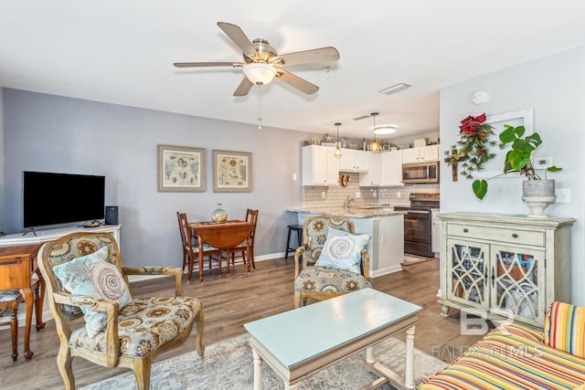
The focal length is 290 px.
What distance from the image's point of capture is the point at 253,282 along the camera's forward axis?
376cm

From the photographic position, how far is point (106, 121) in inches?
143

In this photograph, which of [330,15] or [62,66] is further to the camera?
[62,66]

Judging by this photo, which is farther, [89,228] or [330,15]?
[89,228]

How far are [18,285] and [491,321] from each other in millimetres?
3751

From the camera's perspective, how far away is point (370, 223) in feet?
12.8

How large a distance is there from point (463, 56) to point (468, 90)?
0.62 metres

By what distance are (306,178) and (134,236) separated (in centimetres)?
292

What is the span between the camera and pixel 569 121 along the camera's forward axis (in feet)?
7.50

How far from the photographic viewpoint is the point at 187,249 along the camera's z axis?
3965 mm

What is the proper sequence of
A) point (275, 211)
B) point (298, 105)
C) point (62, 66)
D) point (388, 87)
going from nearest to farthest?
point (62, 66) < point (388, 87) < point (298, 105) < point (275, 211)

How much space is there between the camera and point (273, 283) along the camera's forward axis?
3715 millimetres

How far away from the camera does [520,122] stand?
256 cm

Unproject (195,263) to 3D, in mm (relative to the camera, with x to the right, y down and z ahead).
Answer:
(-1471, 1036, 4309)

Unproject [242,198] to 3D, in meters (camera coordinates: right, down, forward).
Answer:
(-0.82, 0.06, 4.71)

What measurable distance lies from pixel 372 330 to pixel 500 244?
5.00ft

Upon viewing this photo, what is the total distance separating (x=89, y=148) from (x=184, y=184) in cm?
121

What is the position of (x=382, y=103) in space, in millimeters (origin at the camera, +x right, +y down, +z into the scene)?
(1169, -1187, 3703)

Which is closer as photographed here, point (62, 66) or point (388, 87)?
point (62, 66)

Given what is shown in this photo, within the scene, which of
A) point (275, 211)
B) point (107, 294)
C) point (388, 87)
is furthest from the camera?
point (275, 211)

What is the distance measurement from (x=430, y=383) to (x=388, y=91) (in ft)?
9.52

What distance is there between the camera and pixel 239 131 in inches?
183

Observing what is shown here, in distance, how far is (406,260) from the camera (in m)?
4.76
